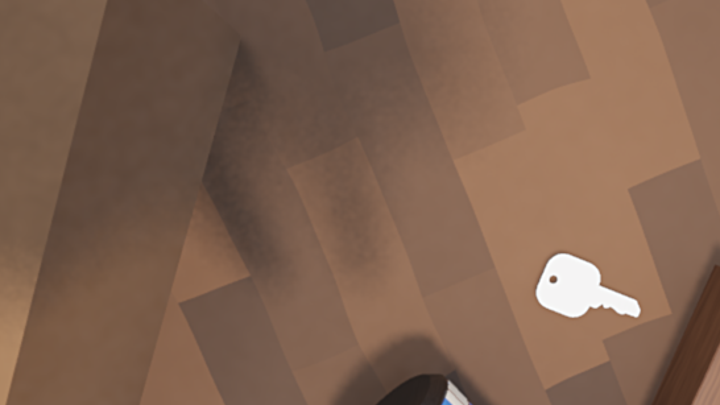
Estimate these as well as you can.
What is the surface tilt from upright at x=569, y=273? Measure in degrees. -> 90
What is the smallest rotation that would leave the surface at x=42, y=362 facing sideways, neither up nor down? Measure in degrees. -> 0
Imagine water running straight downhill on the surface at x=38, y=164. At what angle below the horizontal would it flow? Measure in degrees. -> 0
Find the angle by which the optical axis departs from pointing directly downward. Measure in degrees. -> 4
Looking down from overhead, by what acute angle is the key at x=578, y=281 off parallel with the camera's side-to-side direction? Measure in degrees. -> 22
